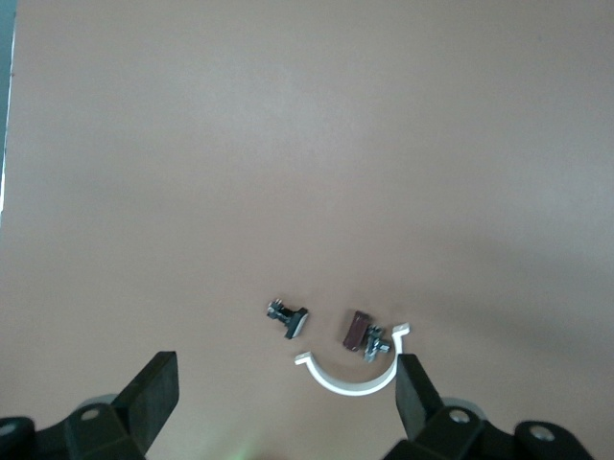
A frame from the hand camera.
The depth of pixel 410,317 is sixty-one centimetres.
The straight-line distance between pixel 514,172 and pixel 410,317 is twenty-seven centimetres.
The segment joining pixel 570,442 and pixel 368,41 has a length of fifty-seven centimetres.
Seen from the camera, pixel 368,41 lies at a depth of fifty-five centimetres.
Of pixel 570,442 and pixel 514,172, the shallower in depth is pixel 570,442.
